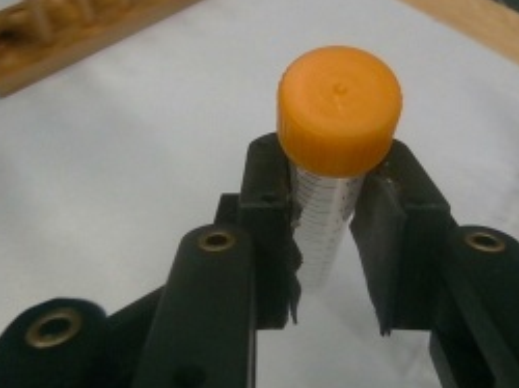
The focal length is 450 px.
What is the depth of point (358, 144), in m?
0.06
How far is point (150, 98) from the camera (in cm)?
29.8
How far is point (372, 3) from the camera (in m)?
0.38
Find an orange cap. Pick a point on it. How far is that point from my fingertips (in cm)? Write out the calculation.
Where the fingertips would meet: at (315, 172), depth ≈ 11.2 cm
Orange cap: at (339, 94), depth ≈ 6.5 cm
Forward = object depth − fingertip depth = 6.5 − 11.2 = -4.7 cm
Right of the fingertips ≈ 0.0 cm
Down from the fingertips ≈ -1.4 cm
Distance = √(forward² + right² + down²) = √((-4.7)² + 0.0² + (-1.4)²) = 4.9 cm
